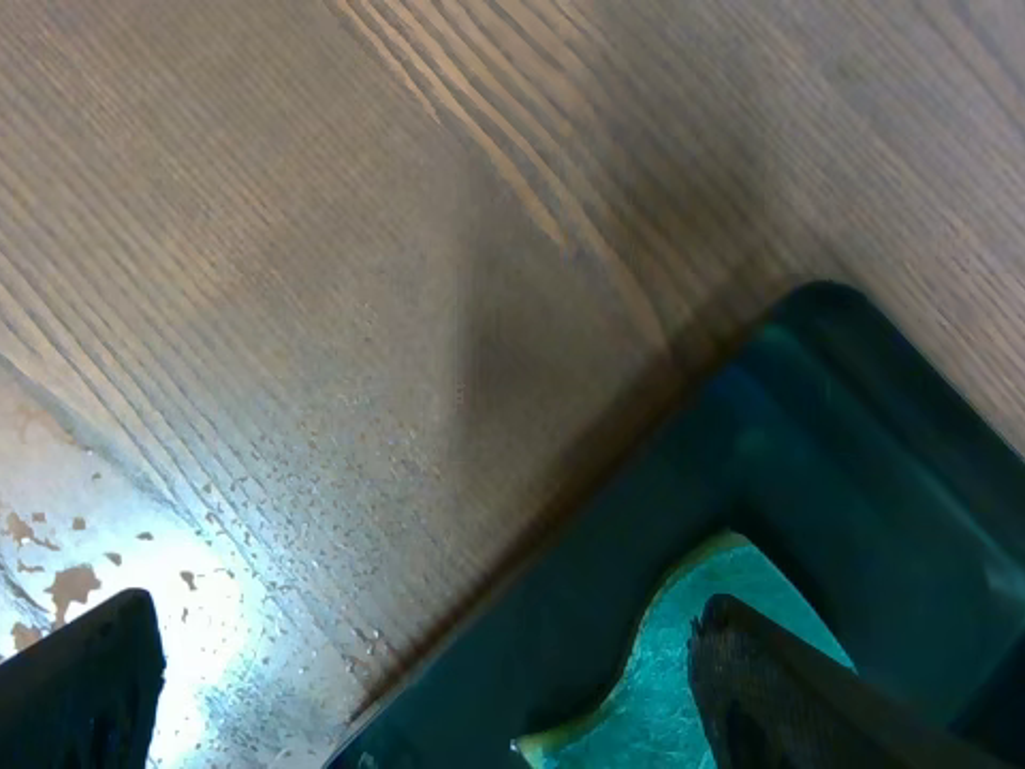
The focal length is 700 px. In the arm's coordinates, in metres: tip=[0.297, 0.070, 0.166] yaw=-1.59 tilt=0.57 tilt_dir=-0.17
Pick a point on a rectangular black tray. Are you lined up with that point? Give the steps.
Rectangular black tray: pixel (850, 428)
Spot straight below the gripper: (378, 520)
Gap right in the picture ≈ 0.192 m
Gap up in the picture ≈ 0.039 m
Picture right, in the arm's axes = (cos(yaw), sin(yaw)) = (cos(-1.59), sin(-1.59)) = (-0.019, -1.000)
Picture up, in the arm's axes = (-sin(yaw), cos(yaw)) = (1.000, -0.019)
Move = gap right × picture right + gap up × picture up = 0.192 × (-0.019, -1.000) + 0.039 × (1.000, -0.019) = (0.035, -0.193) m
Target = tip + move = (0.297, 0.070) + (0.035, -0.193) = (0.332, -0.123) m
Length of the move = √(0.035² + (-0.193)²) = 0.196 m
Lined up (within 0.02 m)? 0.196 ≥ 0.02, so no
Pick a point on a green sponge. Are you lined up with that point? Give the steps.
Green sponge: pixel (652, 680)
Spot straight below the gripper: (378, 520)
Gap right in the picture ≈ 0.098 m
Gap up in the picture ≈ -0.055 m
Picture right, in the arm's axes = (cos(yaw), sin(yaw)) = (cos(-1.59), sin(-1.59)) = (-0.019, -1.000)
Picture up, in the arm's axes = (-sin(yaw), cos(yaw)) = (1.000, -0.019)
Move = gap right × picture right + gap up × picture up = 0.098 × (-0.019, -1.000) + (-0.055) × (1.000, -0.019) = (-0.057, -0.097) m
Target = tip + move = (0.297, 0.070) + (-0.057, -0.097) = (0.240, -0.027) m
Length of the move = √((-0.057)² + (-0.097)²) = 0.113 m
Lined up (within 0.02 m)? 0.113 ≥ 0.02, so no
